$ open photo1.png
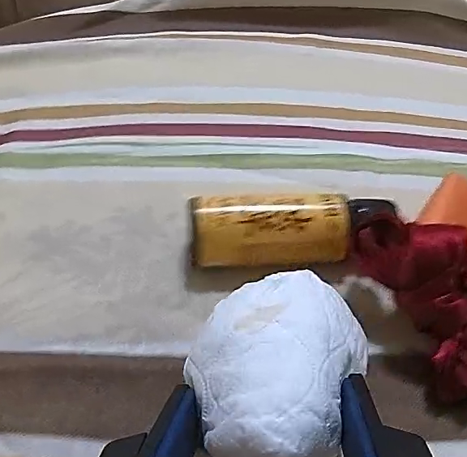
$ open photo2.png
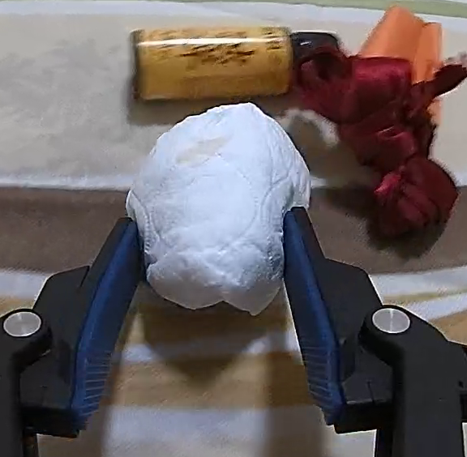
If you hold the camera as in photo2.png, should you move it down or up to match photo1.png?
up
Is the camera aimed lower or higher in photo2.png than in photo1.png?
lower
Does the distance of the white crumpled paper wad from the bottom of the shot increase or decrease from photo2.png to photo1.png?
decrease
